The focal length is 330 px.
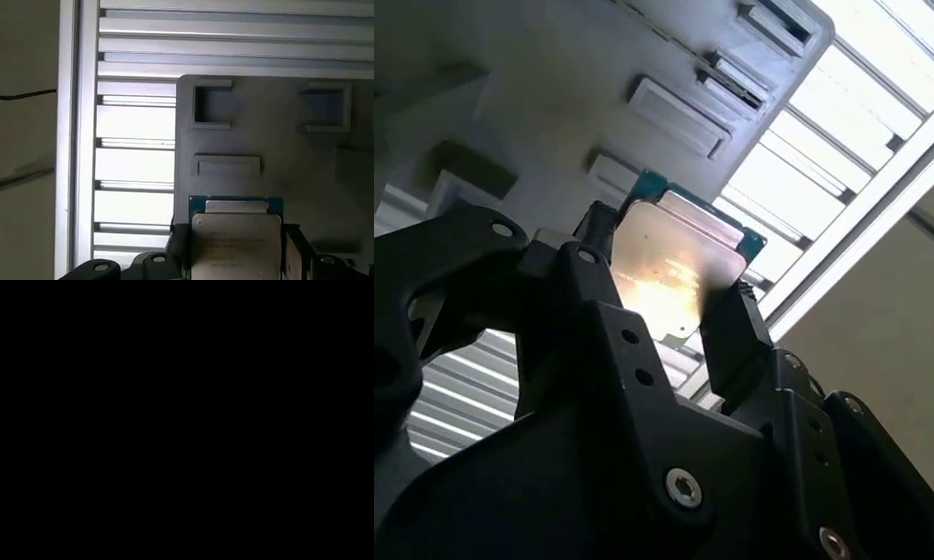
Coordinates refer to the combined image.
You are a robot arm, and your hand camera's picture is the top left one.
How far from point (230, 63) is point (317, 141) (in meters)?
0.105

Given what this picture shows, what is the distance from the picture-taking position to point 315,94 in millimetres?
281

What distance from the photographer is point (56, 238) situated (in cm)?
31.2

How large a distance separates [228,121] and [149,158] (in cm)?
8.1

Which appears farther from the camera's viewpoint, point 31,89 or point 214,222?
point 31,89

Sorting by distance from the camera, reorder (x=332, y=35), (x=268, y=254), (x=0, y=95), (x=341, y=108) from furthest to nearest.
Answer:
(x=0, y=95), (x=332, y=35), (x=341, y=108), (x=268, y=254)

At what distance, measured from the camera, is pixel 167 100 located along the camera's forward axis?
0.300m

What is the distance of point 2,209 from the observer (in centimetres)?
118.8

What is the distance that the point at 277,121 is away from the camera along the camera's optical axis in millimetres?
285

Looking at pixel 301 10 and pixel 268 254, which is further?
pixel 301 10

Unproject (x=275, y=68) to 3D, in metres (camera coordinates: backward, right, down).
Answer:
(-0.289, 0.079, -0.064)

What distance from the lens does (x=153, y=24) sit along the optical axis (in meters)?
0.297

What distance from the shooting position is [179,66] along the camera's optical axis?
297 millimetres

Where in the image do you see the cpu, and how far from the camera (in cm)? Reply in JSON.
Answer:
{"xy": [236, 251], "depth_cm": 15.2}

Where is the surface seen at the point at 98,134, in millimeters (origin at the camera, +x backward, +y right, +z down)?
(-307, -81, -5)

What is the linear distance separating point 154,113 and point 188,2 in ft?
0.344

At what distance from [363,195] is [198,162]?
0.497ft

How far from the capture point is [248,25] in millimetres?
290
